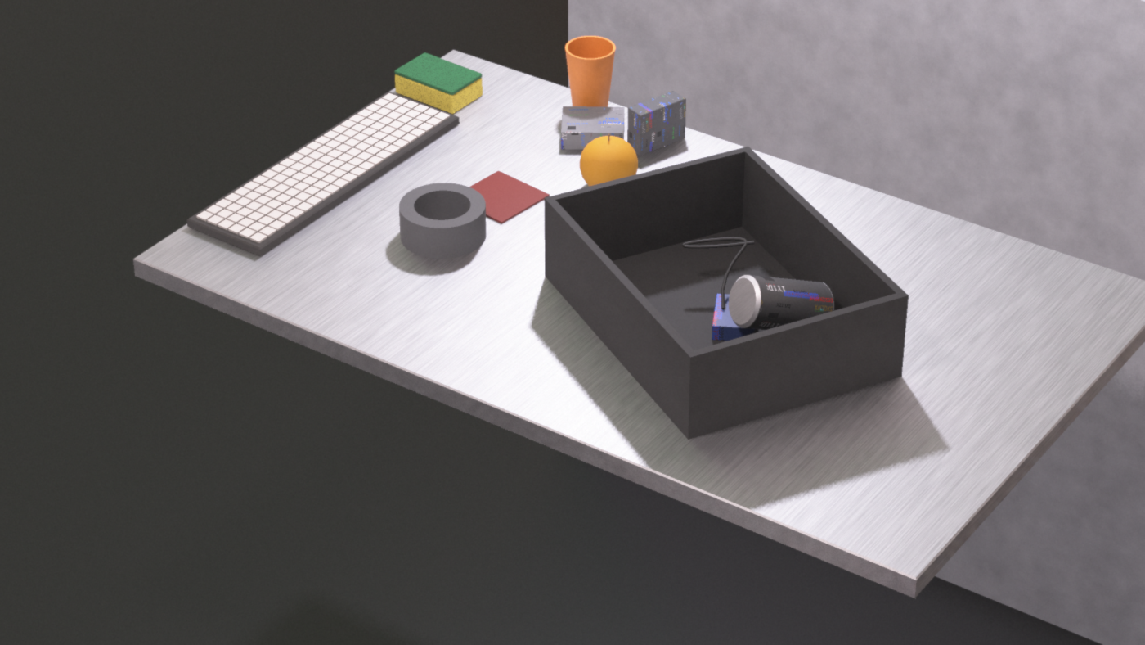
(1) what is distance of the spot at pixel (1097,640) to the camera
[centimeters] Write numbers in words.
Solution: Four hundred twenty-one centimetres.
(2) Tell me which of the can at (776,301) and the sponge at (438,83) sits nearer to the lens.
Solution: The can.
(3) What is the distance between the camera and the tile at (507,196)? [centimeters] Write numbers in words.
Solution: Three hundred sixty-one centimetres.
